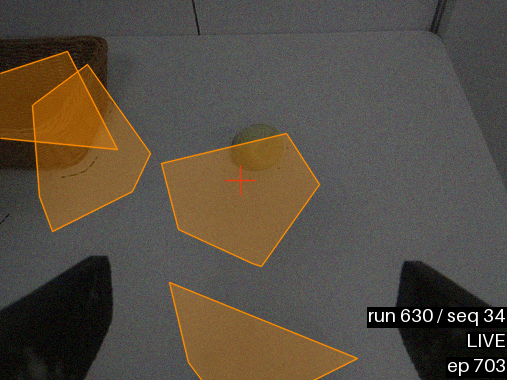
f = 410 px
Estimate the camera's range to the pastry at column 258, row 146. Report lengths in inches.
19.0

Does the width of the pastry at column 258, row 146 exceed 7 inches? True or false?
false

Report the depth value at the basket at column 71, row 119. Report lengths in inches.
18.2

